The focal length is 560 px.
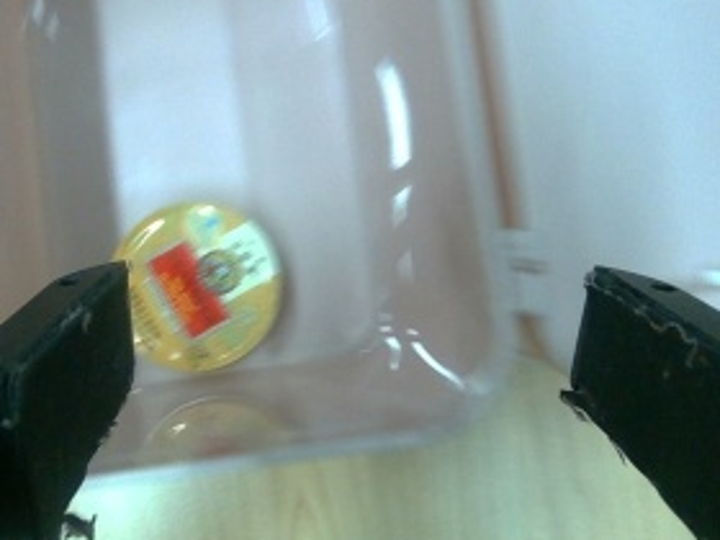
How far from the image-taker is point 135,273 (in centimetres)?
21.7

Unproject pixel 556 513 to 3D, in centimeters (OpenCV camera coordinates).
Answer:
(9.0, 11.3, 27.0)

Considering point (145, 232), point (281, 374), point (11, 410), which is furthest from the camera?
point (281, 374)

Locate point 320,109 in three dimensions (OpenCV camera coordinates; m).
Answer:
(-0.019, -0.073, 0.254)

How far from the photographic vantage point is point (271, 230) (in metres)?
0.249

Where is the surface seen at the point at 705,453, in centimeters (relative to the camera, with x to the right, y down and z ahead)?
(4.3, 2.3, 7.5)

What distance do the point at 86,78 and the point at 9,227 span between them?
76 mm

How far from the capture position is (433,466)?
260 mm

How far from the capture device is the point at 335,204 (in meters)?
0.254

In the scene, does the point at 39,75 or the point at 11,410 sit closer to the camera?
the point at 11,410

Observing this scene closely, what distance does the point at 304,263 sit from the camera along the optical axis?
25.1 cm

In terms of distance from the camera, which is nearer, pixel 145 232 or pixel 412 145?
pixel 145 232

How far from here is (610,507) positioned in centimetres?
27.5

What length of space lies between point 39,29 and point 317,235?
155 mm

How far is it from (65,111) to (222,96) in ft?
0.230

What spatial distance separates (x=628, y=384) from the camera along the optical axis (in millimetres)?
88

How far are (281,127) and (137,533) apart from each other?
19.2 centimetres

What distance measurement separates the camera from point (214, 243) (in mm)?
223

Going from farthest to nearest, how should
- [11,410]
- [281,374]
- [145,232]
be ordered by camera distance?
1. [281,374]
2. [145,232]
3. [11,410]

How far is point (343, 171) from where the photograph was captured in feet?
0.835

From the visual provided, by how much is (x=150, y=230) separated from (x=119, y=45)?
0.300ft

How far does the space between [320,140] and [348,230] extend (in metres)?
0.043
